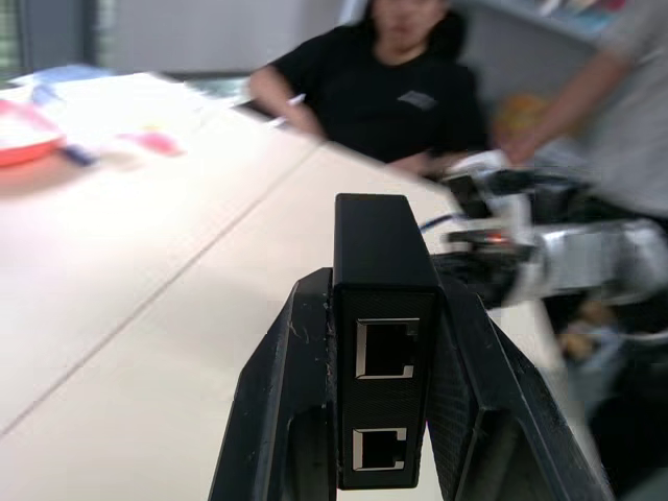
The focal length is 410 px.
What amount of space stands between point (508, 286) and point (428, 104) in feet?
2.846

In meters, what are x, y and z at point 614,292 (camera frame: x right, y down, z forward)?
(0.228, 0.033, 0.333)

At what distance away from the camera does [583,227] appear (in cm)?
31.1

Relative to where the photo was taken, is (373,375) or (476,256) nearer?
(373,375)

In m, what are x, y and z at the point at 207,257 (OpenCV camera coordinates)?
(-0.120, 0.004, 0.390)

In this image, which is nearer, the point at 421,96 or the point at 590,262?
the point at 590,262

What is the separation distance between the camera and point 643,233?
31.3cm

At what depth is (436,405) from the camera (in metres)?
0.076

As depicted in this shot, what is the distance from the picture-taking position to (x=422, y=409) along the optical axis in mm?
83

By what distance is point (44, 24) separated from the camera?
0.656 meters

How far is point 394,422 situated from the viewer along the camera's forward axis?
0.084m

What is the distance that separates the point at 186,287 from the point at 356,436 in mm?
293

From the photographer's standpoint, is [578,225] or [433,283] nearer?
[433,283]

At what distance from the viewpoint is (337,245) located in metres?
0.090

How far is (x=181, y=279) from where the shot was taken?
1.164 ft

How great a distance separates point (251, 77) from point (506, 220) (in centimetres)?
93.1

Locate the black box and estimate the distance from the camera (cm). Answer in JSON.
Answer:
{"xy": [383, 314], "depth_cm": 7.5}

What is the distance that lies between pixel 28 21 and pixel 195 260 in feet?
1.922
